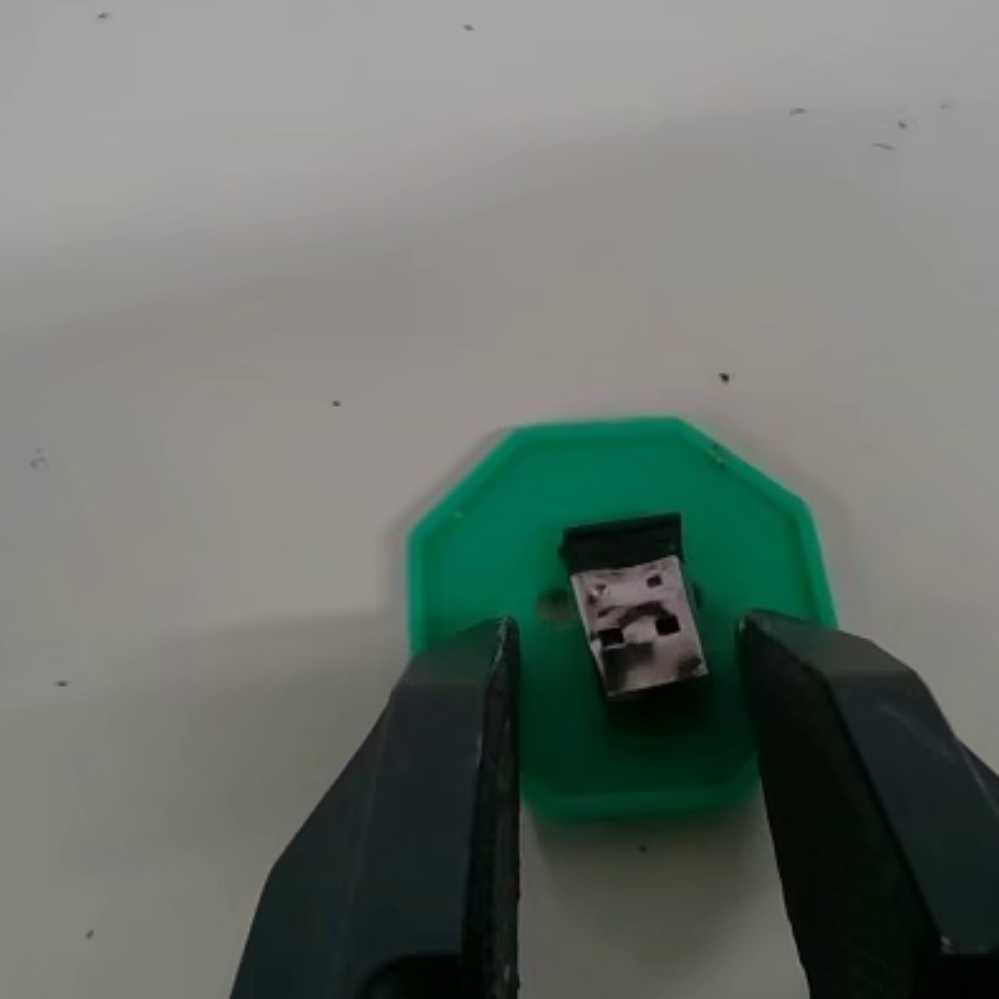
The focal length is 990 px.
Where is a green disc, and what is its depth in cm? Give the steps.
Pixel: (483, 551)
Edge pixels: (412, 634), (830, 602)
Apparent span = √((830 - 412)² + (634 - 602)²) = 419 px
True span ≈ 4.9 cm
Depth = focal length × true span / apparent span = 990 × 4.9 / 419 = 11.6 cm
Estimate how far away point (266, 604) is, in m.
0.12
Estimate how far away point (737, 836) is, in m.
0.10
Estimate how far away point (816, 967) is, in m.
0.08
